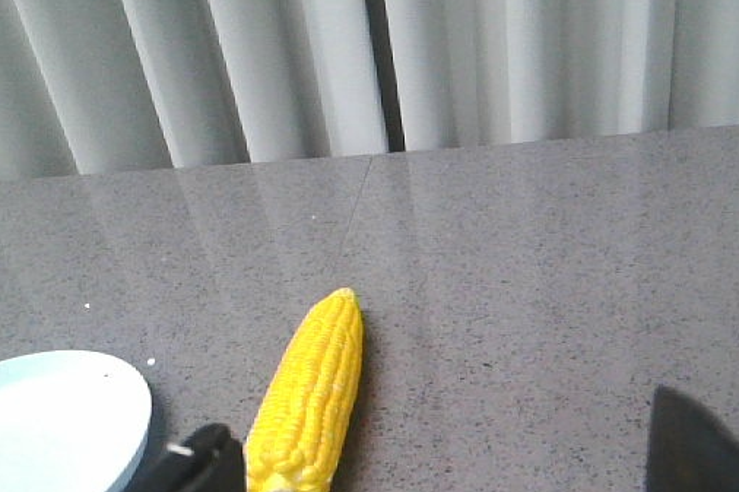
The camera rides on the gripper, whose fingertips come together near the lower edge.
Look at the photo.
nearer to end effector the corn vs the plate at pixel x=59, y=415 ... corn
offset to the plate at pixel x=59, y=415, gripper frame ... left: 9.4 inches, down: 6.7 inches, forward: 11.5 inches
